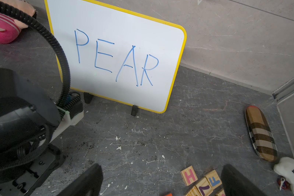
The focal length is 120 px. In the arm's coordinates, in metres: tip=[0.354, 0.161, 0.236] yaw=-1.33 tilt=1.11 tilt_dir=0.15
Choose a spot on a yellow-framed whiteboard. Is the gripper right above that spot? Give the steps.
Yellow-framed whiteboard: pixel (116, 55)
Going straight down, the gripper lands at: (146, 187)
Error right in the image ~ -0.100 m
Error up in the image ~ 0.231 m
Image right, in the arm's axes = (cos(yaw), sin(yaw)) = (cos(-1.33), sin(-1.33)) = (0.238, -0.971)
Image up, in the arm's axes = (-sin(yaw), cos(yaw)) = (0.971, 0.238)
Move = error right * image right + error up * image up = -0.100 * (0.238, -0.971) + 0.231 * (0.971, 0.238) = (0.201, 0.152) m
Target = tip + move = (0.354, 0.161) + (0.201, 0.152) = (0.555, 0.313) m
Length of the move = sqrt(0.201**2 + 0.152**2) = 0.252 m
Lined up (within 0.02 m)? 0.252 >= 0.02, so no
